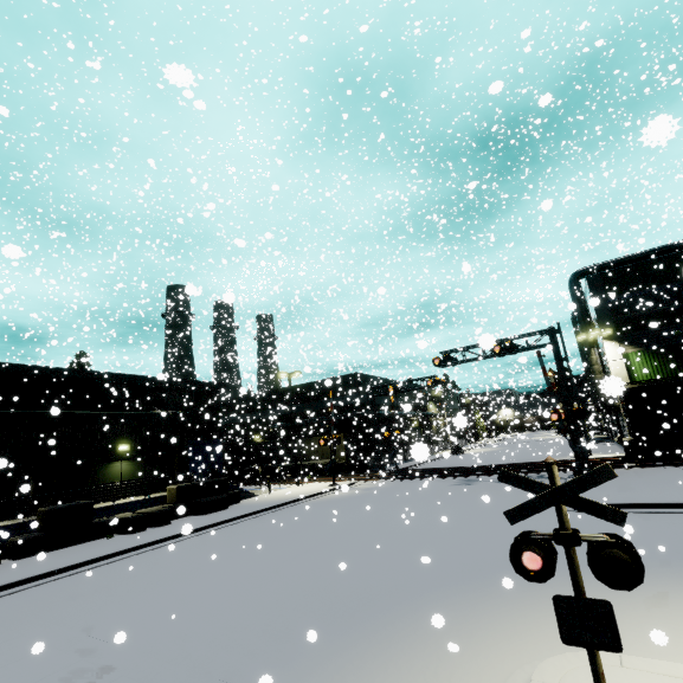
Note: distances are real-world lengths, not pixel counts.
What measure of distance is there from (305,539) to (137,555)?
685 cm

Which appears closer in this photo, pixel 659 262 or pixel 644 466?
pixel 644 466

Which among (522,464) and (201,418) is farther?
(201,418)

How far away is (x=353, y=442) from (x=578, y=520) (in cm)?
2711

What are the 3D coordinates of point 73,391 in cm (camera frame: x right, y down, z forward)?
(-2011, 385, 2767)

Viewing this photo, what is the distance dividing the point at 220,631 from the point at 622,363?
113 ft

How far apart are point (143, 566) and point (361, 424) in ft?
100

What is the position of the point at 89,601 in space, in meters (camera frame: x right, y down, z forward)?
(-7.06, 7.32, 10.09)

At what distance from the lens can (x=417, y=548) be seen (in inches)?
477

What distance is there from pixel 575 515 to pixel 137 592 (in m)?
15.2

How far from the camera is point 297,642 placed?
6.95 meters

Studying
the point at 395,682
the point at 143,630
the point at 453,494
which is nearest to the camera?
the point at 395,682

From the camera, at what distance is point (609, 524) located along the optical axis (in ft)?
41.7

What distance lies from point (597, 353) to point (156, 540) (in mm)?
35053

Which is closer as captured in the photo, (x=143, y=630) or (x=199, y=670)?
(x=199, y=670)

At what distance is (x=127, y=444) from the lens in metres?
22.3

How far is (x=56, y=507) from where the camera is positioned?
16403 mm

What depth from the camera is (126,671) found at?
6468mm

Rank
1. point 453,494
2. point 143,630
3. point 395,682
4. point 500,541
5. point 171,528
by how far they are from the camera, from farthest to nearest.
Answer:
point 453,494, point 171,528, point 500,541, point 143,630, point 395,682

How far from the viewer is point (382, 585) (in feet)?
30.6

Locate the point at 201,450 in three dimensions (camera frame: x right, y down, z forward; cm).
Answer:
(-1373, 1082, 3627)

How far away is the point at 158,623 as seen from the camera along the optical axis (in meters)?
8.34

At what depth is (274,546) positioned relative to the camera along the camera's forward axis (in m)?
14.1
